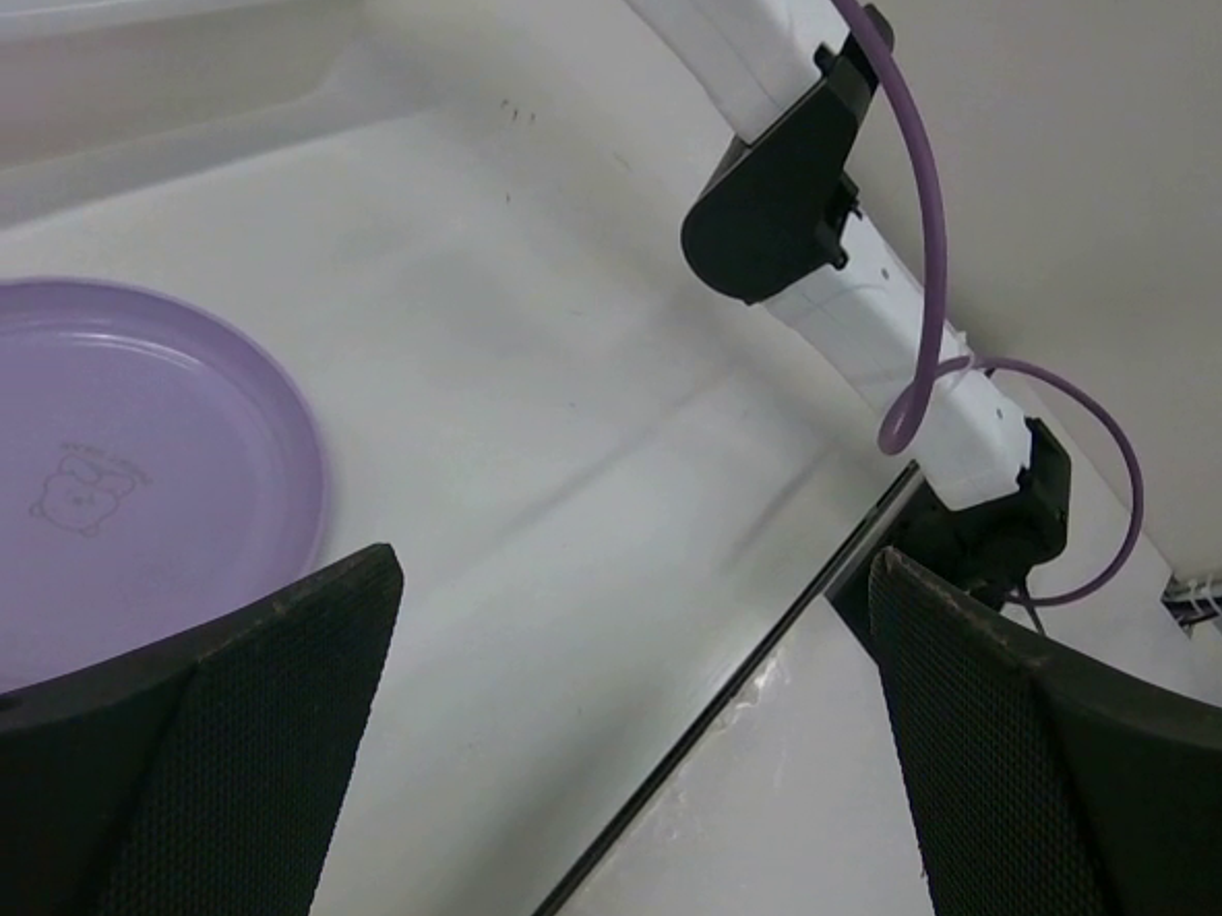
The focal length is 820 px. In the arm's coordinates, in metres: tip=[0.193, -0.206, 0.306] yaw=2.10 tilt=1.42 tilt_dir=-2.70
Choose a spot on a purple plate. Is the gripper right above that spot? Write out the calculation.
Purple plate: pixel (162, 464)
Going straight down, the gripper lands at: (333, 771)
Offset right in the image ~ -0.105 m
Offset up in the image ~ 0.130 m
Image right, in the arm's axes = (cos(yaw), sin(yaw)) = (cos(2.10), sin(2.10)) = (-0.505, 0.863)
Image up, in the arm's axes = (-sin(yaw), cos(yaw)) = (-0.863, -0.505)
Move = offset right * image right + offset up * image up = -0.105 * (-0.505, 0.863) + 0.130 * (-0.863, -0.505) = (-0.059, -0.156) m
New position = tip + move = (0.193, -0.206) + (-0.059, -0.156) = (0.134, -0.362) m
Length of the move = sqrt((-0.059)**2 + (-0.156)**2) = 0.167 m
Lined up (within 0.02 m)? 0.167 >= 0.02, so no
